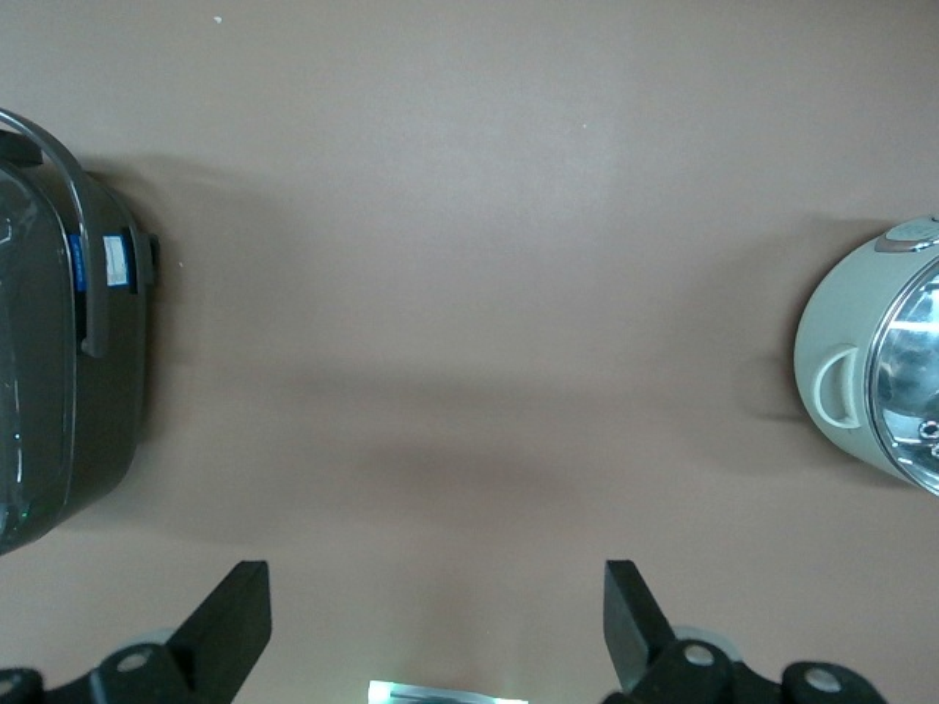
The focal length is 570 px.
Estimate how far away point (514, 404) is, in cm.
61.5
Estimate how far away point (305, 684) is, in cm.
68.0
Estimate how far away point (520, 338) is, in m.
0.603
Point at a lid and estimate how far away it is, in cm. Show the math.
Location: (37, 329)
Opposite edges: (37, 191), (37, 528)
Apparent size = 528 - 191 = 337 px
Physical size ≈ 28.4 cm
Distance from the camera = focal length · physical size / apparent size = 570 · 28.4 / 337 = 48.0 cm
